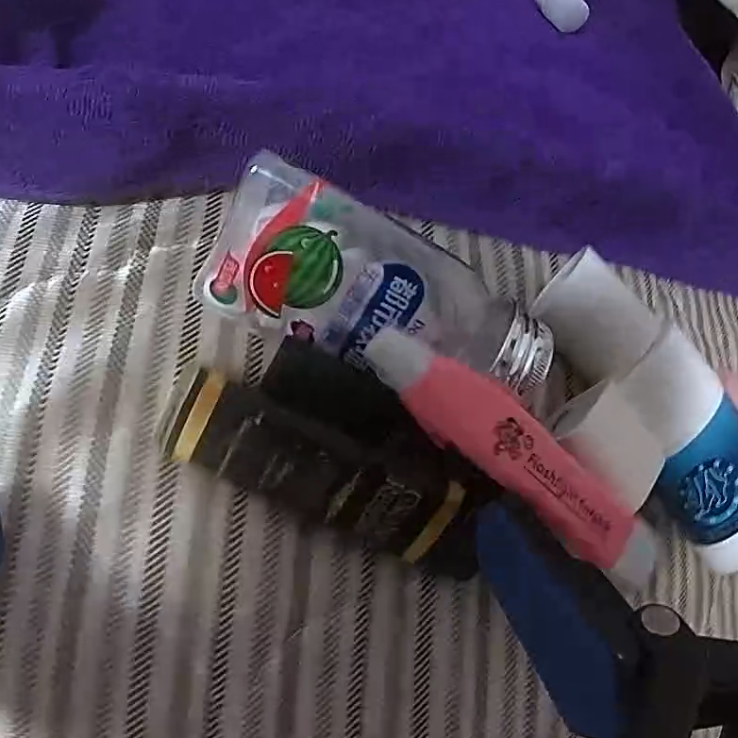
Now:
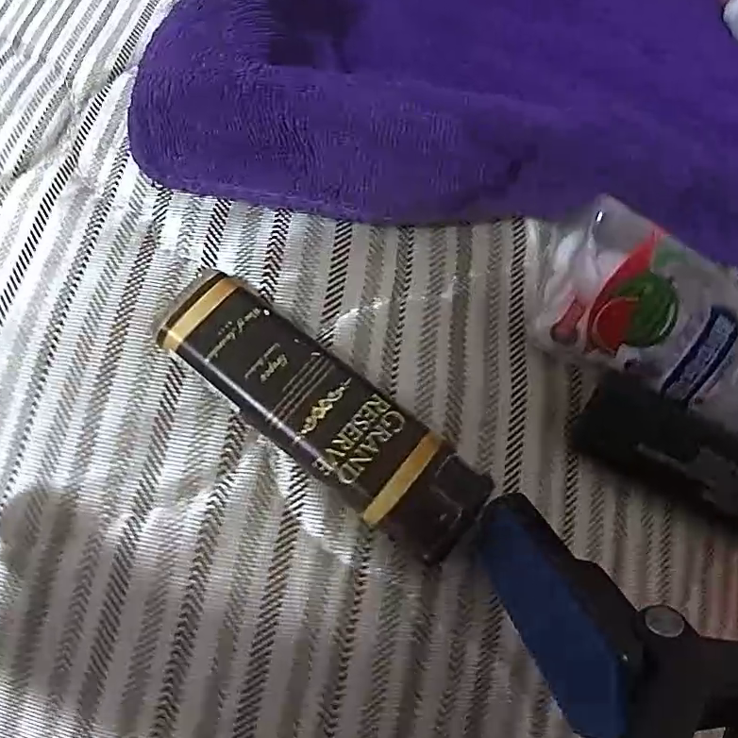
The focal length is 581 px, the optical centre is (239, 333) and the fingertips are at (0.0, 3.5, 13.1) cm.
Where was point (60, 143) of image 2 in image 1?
out of view
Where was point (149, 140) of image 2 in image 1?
out of view
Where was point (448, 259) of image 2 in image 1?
[131, 235]
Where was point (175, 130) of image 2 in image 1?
out of view
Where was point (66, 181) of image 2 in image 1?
out of view
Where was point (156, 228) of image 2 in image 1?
out of view
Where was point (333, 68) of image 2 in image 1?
[42, 63]
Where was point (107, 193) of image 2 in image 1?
out of view
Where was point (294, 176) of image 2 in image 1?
out of view
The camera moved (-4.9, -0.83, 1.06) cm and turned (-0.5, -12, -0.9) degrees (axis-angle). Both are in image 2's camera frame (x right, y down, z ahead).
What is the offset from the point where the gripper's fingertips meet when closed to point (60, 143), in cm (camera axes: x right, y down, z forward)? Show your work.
Match in image 1: out of view, so can't triangulate
Depth ≈ 16.2 cm
Right of the camera ≈ -5.4 cm
Down from the camera ≈ -5.7 cm
Offset = (right, down, depth) − fingertips = (-5.4, -5.7, 16.2) − (0.0, 3.5, 13.1) = (-5.4, -9.2, 3.1) cm
Would closing now pinch that exact spot? no
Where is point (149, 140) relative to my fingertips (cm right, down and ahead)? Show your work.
Match in image 1: out of view, so can't triangulate
Depth ≈ 14.3 cm
Right of the camera ≈ -2.3 cm
Down from the camera ≈ -5.0 cm
Offset = (right, down, depth) − fingertips = (-2.3, -5.0, 14.3) − (0.0, 3.5, 13.1) = (-2.3, -8.5, 1.2) cm
Would closing now pinch that exact spot? no
